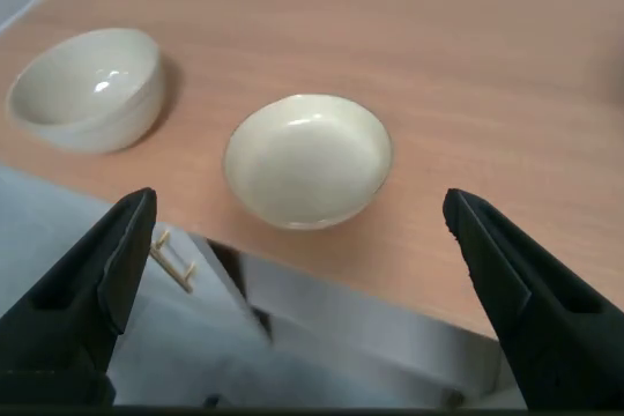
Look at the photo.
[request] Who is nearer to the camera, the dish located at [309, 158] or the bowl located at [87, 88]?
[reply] The dish.
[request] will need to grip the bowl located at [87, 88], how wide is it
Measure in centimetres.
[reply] Approx. 14.0 cm.
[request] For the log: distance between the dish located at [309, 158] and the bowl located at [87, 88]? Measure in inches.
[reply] Approx. 10.3 in.
